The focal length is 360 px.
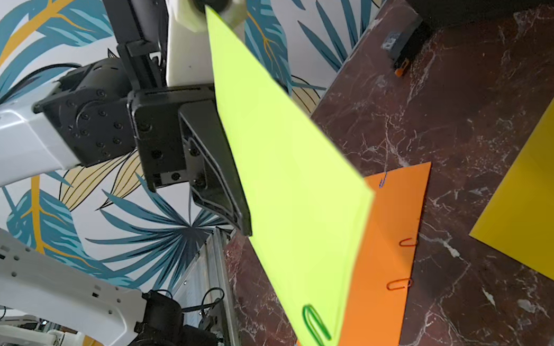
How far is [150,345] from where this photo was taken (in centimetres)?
45.7

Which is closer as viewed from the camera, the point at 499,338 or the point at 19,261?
the point at 499,338

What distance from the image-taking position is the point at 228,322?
1.886ft

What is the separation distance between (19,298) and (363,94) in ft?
1.663

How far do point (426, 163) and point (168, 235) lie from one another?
61.3 centimetres

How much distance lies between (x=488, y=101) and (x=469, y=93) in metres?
0.030

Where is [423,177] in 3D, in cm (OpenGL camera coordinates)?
(15.9, -0.5, -37.8)

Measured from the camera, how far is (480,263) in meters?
0.282

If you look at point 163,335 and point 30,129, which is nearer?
point 30,129

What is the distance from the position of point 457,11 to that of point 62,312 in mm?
564

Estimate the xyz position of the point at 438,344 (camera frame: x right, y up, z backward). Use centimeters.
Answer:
(13.6, -13.4, -27.8)

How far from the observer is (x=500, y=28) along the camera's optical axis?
387mm

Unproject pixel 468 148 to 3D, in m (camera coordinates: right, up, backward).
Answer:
(0.192, 0.022, -0.349)

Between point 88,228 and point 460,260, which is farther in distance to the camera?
point 88,228

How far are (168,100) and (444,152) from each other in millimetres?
284

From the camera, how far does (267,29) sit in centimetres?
69.9

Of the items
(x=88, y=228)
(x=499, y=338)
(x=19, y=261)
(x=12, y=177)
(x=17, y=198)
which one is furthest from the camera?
(x=88, y=228)

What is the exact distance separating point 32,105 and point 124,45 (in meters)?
0.093

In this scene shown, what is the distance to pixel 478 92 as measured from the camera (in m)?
0.372

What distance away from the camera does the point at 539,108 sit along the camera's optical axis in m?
0.305

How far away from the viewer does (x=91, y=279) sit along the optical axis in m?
0.448

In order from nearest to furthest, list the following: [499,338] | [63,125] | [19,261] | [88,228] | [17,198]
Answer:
[499,338] → [63,125] → [19,261] → [17,198] → [88,228]

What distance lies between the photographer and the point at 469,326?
26.5cm
